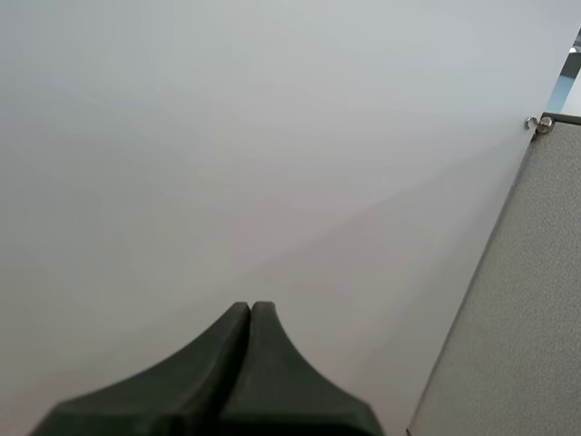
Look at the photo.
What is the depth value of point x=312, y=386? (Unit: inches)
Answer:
2.5 in.
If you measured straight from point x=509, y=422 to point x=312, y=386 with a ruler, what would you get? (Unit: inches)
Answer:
21.3 in.
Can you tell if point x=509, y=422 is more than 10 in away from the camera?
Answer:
Yes.
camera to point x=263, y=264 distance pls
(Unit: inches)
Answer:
18.3 in.
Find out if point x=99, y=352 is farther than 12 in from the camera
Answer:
Yes.
